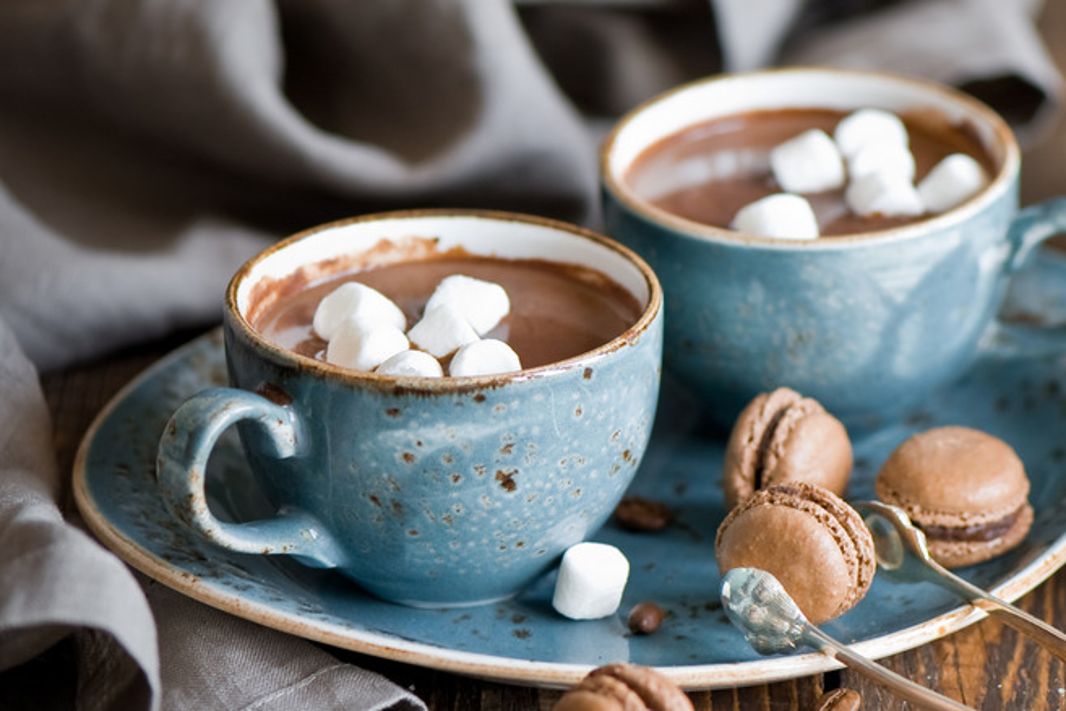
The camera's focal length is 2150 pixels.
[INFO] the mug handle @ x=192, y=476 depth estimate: 422 mm
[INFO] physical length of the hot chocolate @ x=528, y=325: 85 mm
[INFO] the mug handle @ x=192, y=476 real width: 30 mm
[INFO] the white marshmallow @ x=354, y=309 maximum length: 18 mm
